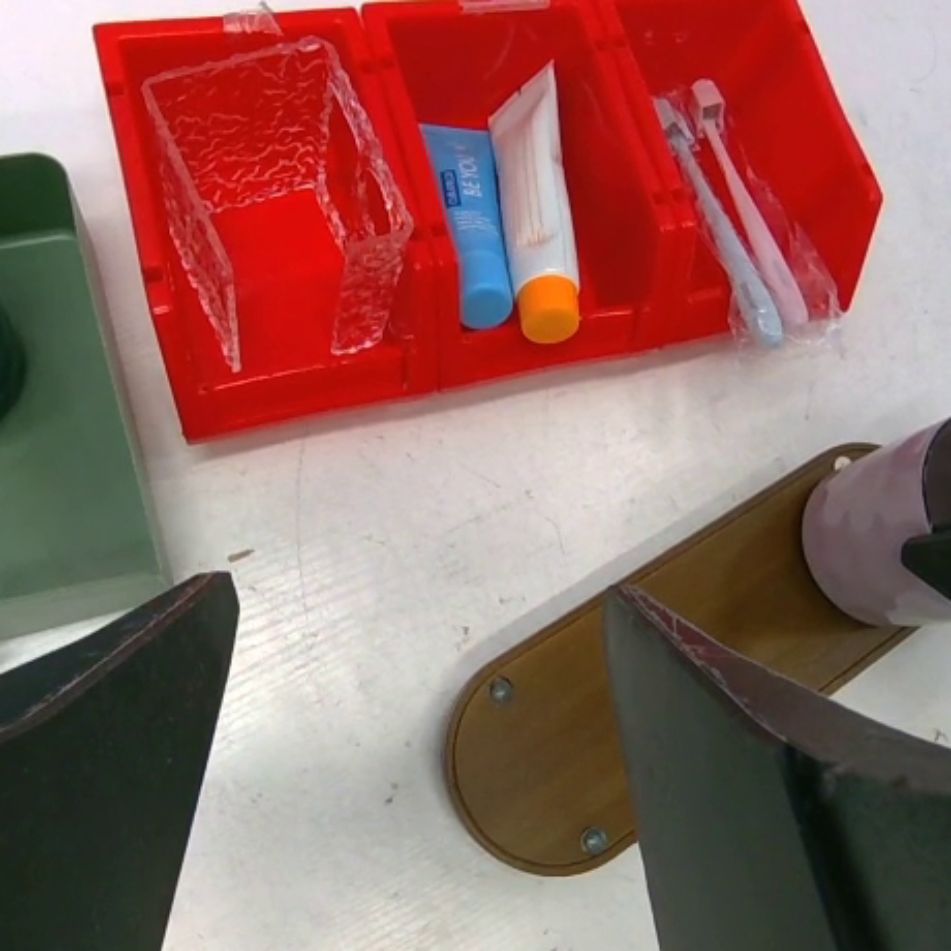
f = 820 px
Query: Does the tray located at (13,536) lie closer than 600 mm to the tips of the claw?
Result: yes
